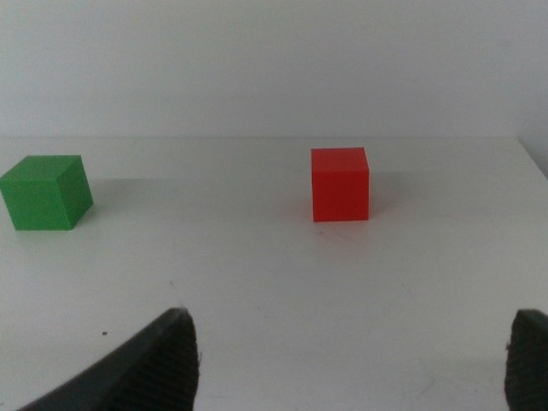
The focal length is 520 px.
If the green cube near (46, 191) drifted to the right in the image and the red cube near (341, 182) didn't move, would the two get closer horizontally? yes
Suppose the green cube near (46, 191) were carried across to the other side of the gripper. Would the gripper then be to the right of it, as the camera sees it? no
